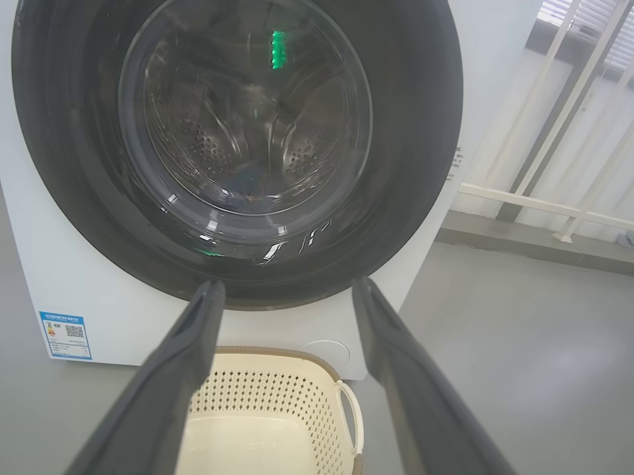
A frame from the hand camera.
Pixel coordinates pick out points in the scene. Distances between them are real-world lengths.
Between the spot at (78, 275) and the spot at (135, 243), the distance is 13.6 cm.
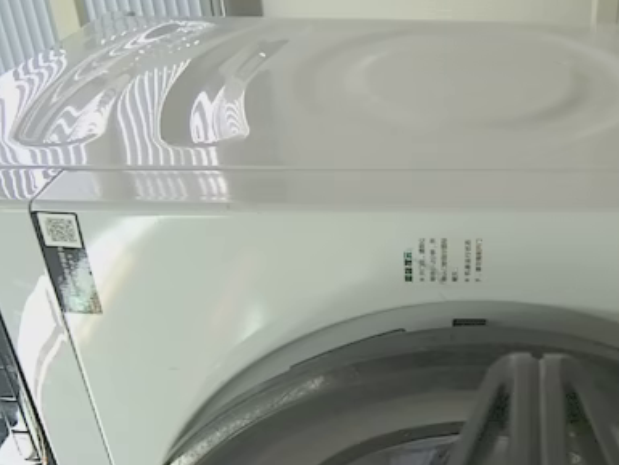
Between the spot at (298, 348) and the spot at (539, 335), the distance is 14.2 cm.
